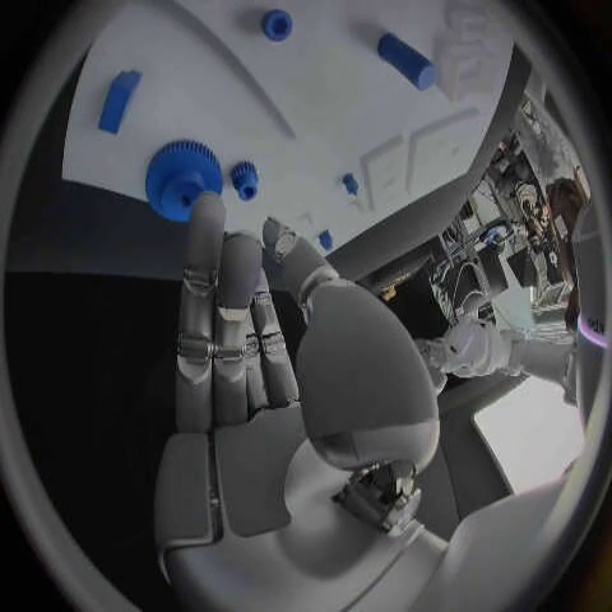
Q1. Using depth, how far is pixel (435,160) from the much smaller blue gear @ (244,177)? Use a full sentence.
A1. The segment joining pixel (435,160) and the much smaller blue gear @ (244,177) has a length of 10.1 in.

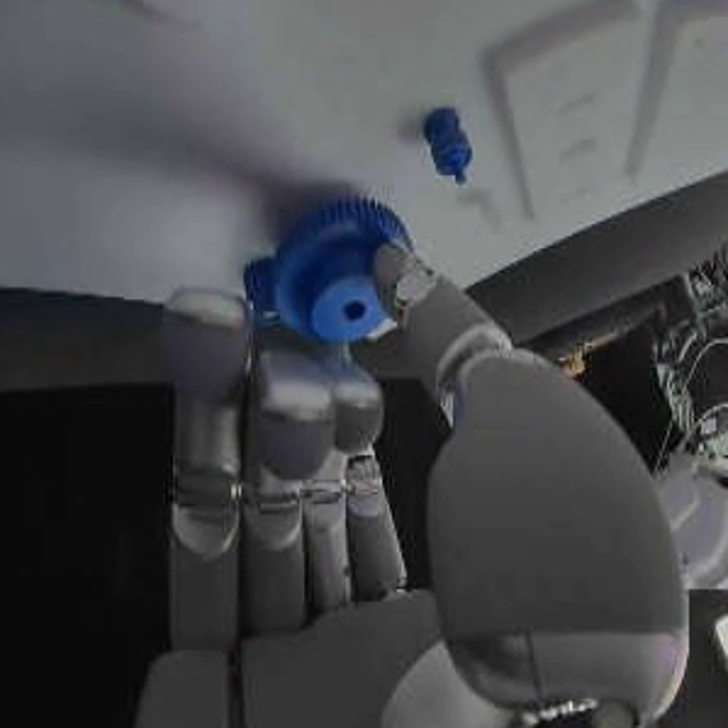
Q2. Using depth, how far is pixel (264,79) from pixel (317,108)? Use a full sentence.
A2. The segment joining pixel (264,79) and pixel (317,108) has a length of 0.7 in.

